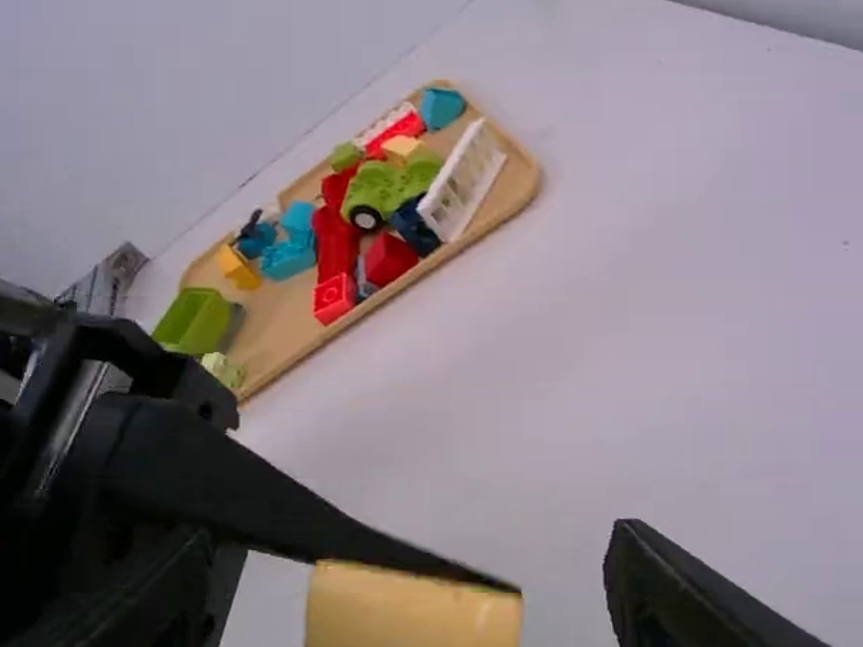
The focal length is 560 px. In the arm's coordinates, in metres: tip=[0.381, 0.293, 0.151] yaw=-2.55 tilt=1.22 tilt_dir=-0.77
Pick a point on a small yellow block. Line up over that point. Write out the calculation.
Small yellow block: pixel (415, 627)
Spot straight below the gripper: (444, 573)
Offset right in the picture ~ 0.002 m
Offset up in the picture ~ -0.012 m
Picture right, in the arm's axes = (cos(yaw), sin(yaw)) = (cos(-2.55), sin(-2.55)) = (-0.830, -0.558)
Picture up, in the arm's axes = (-sin(yaw), cos(yaw)) = (0.558, -0.830)
Move = offset right * picture right + offset up * picture up = 0.002 * (-0.830, -0.558) + (-0.012) * (0.558, -0.830) = (-0.008, 0.009) m
New position = tip + move = (0.381, 0.293) + (-0.008, 0.009) = (0.373, 0.302) m
Distance to move = sqrt((-0.008)**2 + 0.009**2) = 0.012 m
Already lined up (within 0.02 m)? 0.012 < 0.02, so yes
